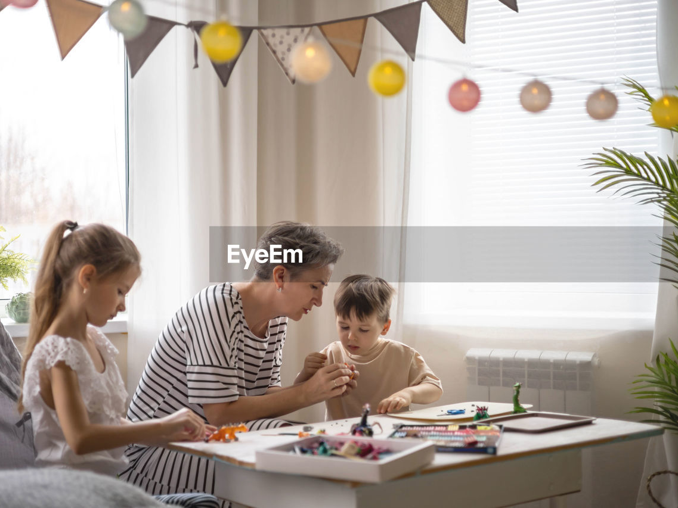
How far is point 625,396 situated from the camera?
2786 millimetres

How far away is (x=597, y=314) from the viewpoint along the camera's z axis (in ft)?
9.60

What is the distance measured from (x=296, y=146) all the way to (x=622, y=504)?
2029 millimetres

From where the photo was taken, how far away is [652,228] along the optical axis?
281 cm

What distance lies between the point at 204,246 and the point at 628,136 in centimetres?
178

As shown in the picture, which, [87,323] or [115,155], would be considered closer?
[87,323]

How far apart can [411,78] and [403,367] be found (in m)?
1.36

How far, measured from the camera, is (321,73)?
2226mm

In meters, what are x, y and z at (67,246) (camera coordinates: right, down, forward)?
(-0.62, -0.02, 1.61)

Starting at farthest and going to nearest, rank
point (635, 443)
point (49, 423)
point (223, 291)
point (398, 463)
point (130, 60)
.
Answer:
point (635, 443) > point (130, 60) > point (223, 291) > point (49, 423) > point (398, 463)

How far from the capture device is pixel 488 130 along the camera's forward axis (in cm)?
303

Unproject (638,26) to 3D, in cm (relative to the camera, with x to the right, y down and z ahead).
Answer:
(118, -90, 284)

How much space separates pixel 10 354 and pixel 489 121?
6.73 feet

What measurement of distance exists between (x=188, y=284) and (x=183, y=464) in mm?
1244

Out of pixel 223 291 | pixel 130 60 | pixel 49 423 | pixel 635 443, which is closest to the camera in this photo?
pixel 49 423

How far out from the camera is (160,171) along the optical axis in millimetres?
2934

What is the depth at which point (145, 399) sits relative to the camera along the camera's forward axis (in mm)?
1976

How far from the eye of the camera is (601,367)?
2.83 m

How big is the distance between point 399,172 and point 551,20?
87 cm

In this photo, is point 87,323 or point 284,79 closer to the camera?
point 87,323

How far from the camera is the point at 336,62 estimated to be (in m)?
3.16

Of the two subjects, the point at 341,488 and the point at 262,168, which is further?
the point at 262,168

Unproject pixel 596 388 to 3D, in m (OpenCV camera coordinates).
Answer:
(1.00, 0.53, 2.82)
